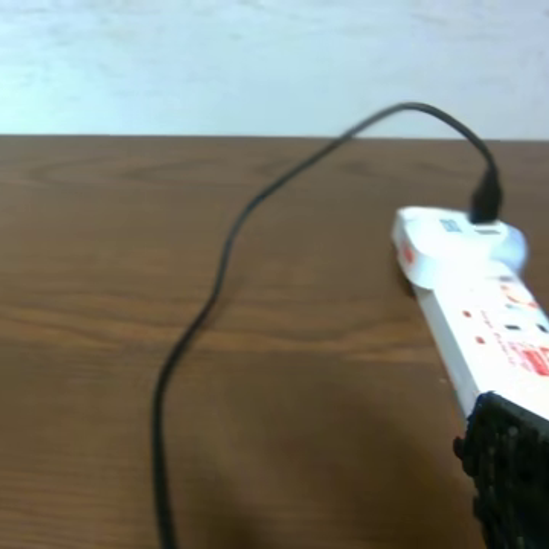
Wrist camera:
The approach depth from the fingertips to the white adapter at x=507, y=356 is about 15.5 cm.
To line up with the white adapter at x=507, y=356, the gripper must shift right.
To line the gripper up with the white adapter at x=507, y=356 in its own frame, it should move 16.6 cm to the right and 8.2 cm down.
